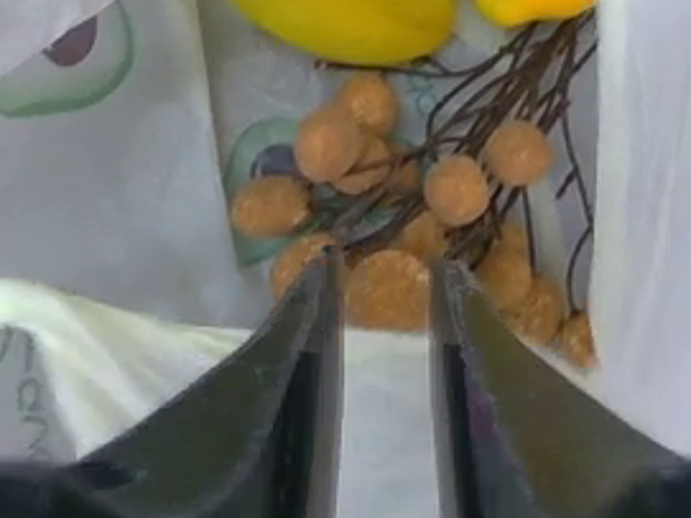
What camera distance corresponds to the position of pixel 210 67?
0.344 meters

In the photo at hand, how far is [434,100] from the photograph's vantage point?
13.56 inches

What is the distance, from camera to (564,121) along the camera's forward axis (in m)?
0.353

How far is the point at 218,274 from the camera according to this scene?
35.2 cm

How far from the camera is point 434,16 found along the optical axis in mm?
317

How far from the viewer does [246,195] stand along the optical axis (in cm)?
33.9

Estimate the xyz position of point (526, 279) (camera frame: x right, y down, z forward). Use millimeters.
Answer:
(63, 7, 349)

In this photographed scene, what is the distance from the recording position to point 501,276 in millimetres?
342

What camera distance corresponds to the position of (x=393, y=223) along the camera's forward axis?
0.338 metres

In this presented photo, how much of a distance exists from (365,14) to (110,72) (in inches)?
3.39

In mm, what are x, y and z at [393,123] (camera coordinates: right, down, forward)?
(17, -46, 337)

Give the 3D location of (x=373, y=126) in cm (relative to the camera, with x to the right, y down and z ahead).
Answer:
(0.9, -4.4, 32.9)

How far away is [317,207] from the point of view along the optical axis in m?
0.344
